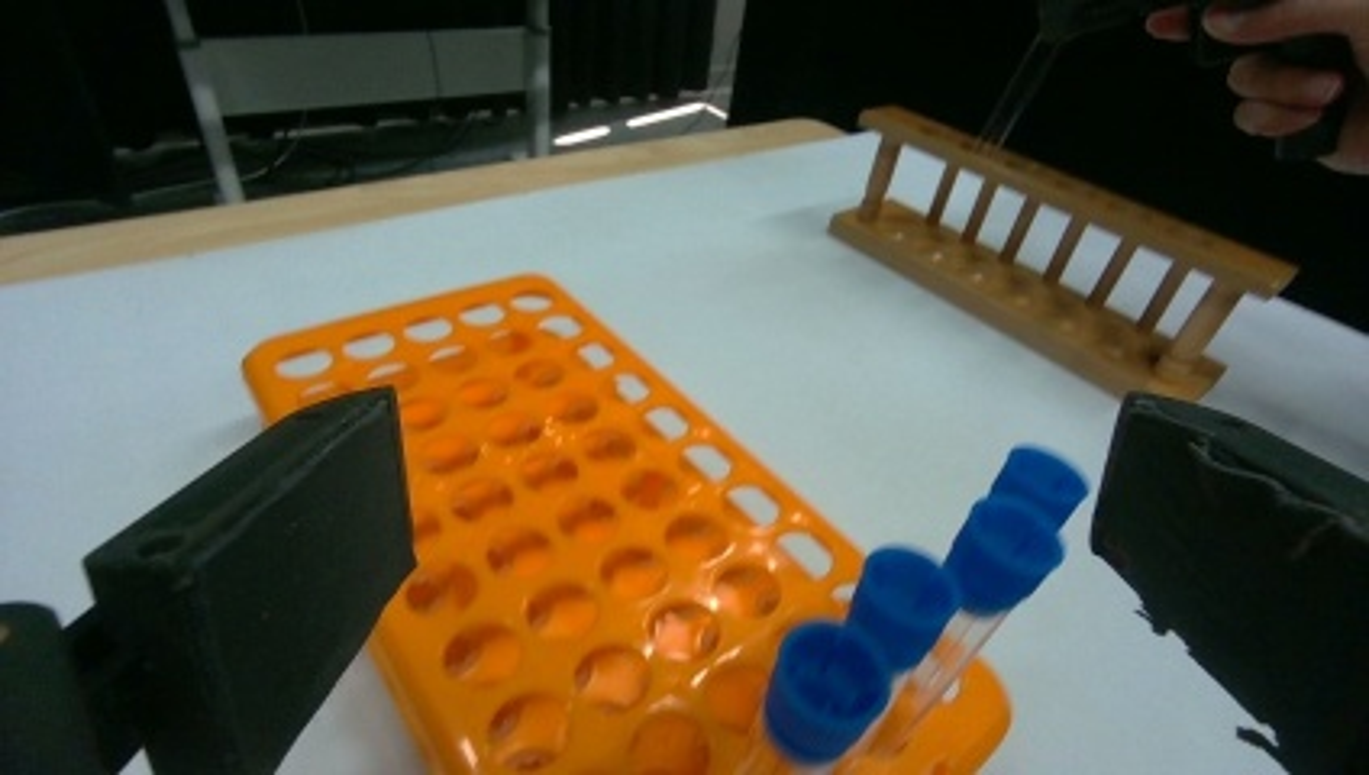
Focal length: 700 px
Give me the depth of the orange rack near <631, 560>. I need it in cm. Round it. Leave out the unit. 20
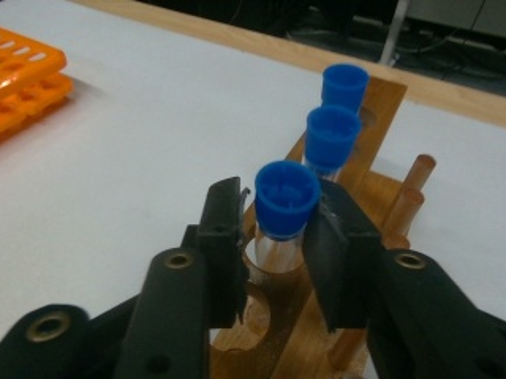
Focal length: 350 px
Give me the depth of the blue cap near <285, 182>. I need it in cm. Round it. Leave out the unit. 8
